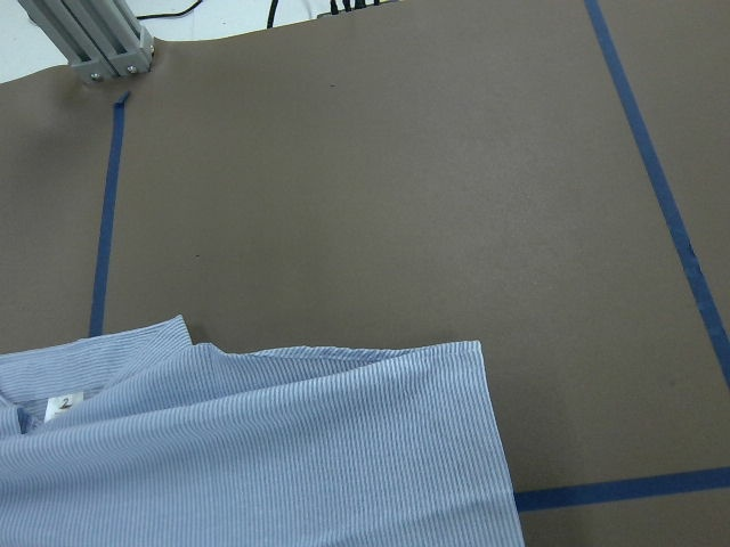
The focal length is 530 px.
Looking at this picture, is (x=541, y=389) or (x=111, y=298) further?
(x=111, y=298)

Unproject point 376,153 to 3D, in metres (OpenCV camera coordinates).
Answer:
(0.008, -0.089, 0.396)

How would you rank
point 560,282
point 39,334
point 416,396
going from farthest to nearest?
point 39,334 → point 560,282 → point 416,396

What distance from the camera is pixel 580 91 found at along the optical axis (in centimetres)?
39.2

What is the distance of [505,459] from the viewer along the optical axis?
0.981 feet

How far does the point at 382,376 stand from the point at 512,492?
95 mm

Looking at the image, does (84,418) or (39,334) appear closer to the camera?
(84,418)

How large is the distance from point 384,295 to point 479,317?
0.206 ft

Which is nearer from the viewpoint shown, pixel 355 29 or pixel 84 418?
pixel 84 418

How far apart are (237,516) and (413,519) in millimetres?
101

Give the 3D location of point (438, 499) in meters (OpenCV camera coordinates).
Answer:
(0.040, 0.125, 0.289)

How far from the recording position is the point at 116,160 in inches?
16.93

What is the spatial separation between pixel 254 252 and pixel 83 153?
7.38 inches

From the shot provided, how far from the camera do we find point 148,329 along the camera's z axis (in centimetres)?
36.4

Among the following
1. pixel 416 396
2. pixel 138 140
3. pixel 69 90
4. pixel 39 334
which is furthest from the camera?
pixel 69 90

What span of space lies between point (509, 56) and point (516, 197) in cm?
12.9

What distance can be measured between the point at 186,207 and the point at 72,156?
0.408 feet

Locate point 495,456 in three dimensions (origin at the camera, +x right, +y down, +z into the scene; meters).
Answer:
(0.071, 0.102, 0.291)

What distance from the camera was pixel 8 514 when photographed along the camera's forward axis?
32.2cm

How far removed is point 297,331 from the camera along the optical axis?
13.79 inches

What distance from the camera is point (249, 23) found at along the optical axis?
62.3 centimetres

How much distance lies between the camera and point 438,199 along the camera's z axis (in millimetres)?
372

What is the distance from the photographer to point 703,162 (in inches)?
13.96
